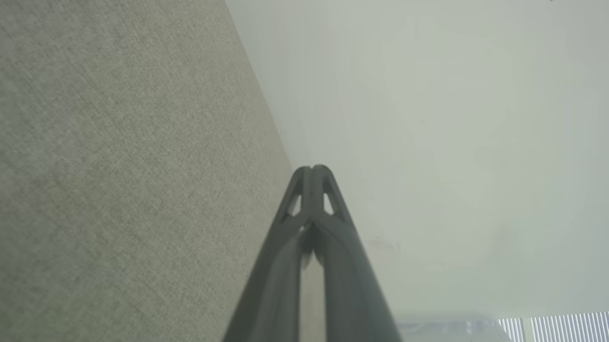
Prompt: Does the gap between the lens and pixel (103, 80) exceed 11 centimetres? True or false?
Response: True

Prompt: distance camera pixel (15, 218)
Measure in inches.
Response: About 5.0 inches

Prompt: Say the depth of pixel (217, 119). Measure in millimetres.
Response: About 267 millimetres

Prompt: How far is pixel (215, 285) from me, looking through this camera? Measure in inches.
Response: About 9.4 inches

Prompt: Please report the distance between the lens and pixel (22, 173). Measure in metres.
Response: About 0.130 metres

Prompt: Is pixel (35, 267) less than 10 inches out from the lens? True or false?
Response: True

